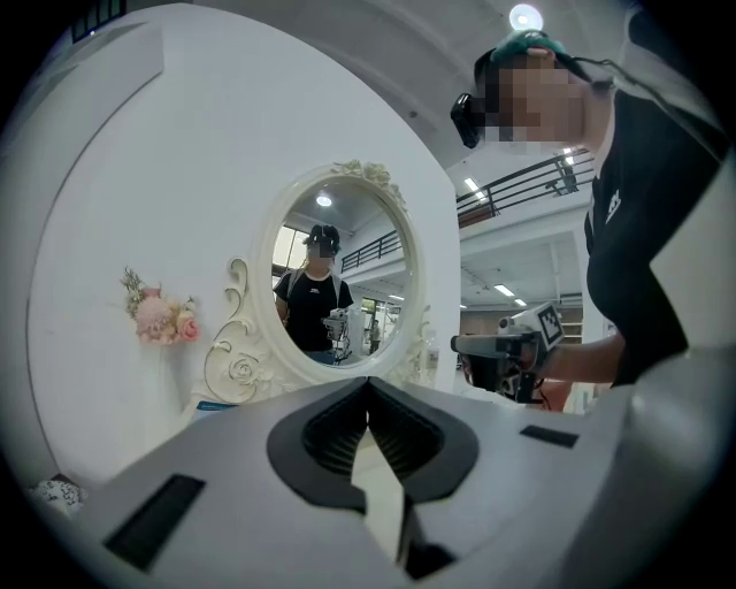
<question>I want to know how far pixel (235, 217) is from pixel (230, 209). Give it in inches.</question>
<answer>I'd say 1.0 in.</answer>
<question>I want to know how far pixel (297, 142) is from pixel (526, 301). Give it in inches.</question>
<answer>I'd say 277.7 in.</answer>
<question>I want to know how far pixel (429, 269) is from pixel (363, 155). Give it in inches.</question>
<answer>I'd say 19.5 in.</answer>
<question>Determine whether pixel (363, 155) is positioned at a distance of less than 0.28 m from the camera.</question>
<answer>no</answer>
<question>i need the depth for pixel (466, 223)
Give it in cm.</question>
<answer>Around 307.1 cm.</answer>
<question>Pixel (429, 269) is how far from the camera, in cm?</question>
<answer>Roughly 66.5 cm.</answer>
